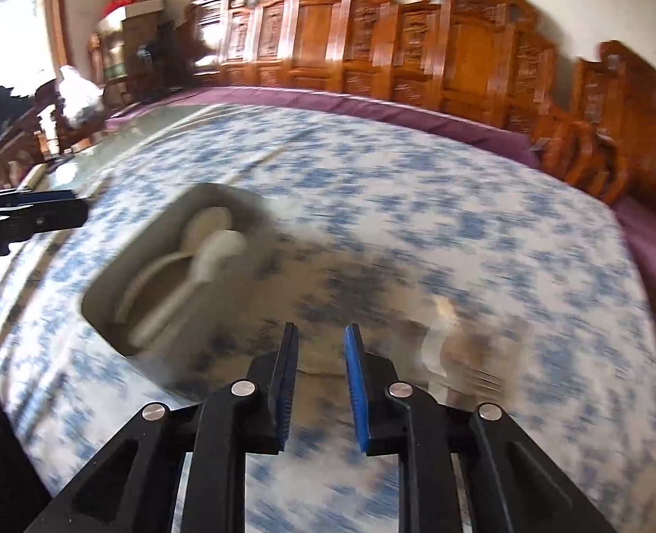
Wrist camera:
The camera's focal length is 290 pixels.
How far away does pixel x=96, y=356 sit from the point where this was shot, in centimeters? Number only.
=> 21.7
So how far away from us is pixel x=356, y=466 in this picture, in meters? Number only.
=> 0.174
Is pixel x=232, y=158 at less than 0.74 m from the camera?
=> yep
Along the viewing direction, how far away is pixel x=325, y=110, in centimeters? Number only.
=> 95.1
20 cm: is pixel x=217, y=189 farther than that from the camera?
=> yep
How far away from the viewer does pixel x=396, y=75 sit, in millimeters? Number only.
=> 1014
